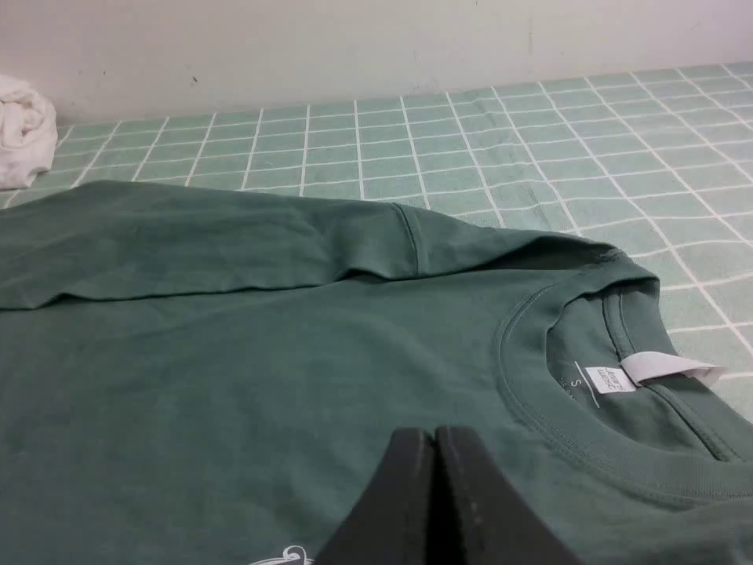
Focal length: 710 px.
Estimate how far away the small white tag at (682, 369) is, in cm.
33.4
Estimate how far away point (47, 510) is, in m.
0.31
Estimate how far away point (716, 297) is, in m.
0.41
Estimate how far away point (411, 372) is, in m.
0.37
